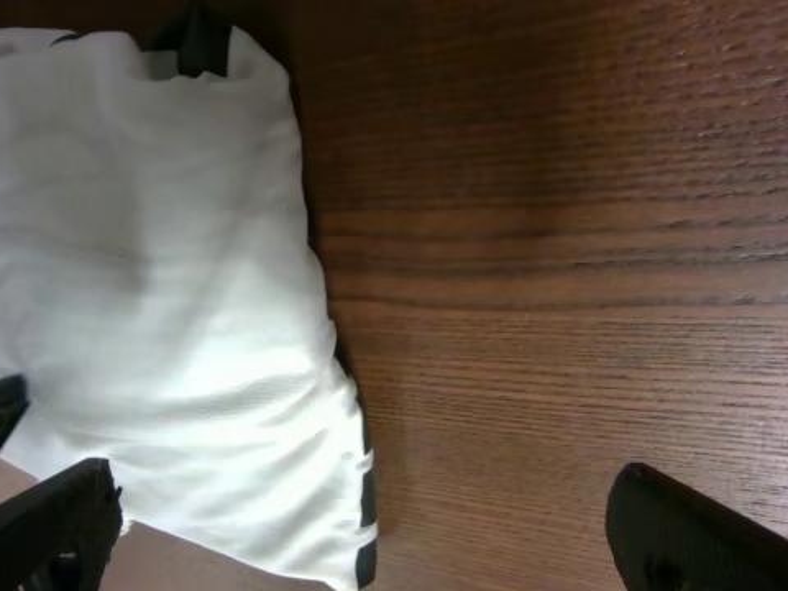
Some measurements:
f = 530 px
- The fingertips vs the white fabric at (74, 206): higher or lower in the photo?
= lower
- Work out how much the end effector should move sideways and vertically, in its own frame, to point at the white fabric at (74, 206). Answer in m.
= 0.086 left, 0.029 up
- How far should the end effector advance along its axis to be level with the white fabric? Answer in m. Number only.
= 0.082
